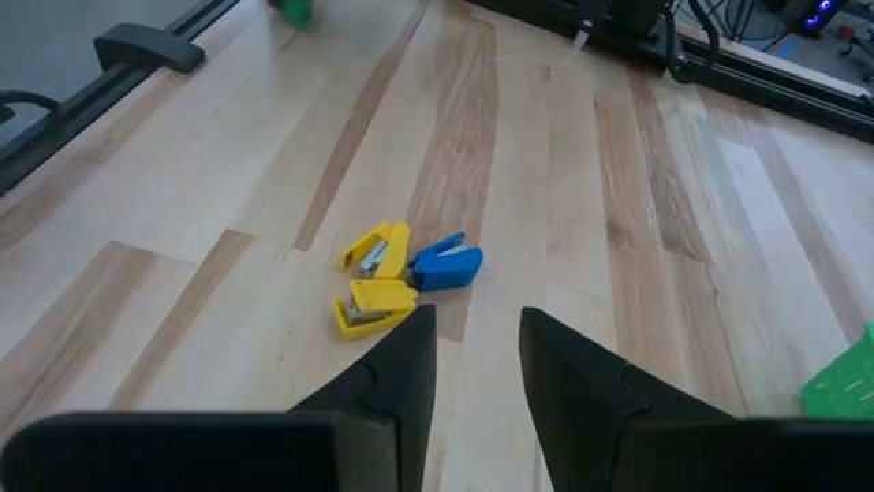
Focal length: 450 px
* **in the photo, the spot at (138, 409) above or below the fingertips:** below
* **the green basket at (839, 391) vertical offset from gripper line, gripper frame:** 9.6 centimeters down
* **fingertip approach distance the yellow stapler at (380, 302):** 8.9 centimeters
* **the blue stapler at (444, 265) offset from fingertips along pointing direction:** 11.7 centimeters
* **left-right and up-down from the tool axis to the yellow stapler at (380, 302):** 3.8 centimeters to the left, 4.1 centimeters down
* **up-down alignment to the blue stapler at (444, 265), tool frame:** 3.4 centimeters down
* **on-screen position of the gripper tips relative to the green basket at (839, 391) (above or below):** above
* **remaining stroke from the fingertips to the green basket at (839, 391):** 9.5 centimeters
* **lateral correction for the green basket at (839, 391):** 19.9 centimeters to the right
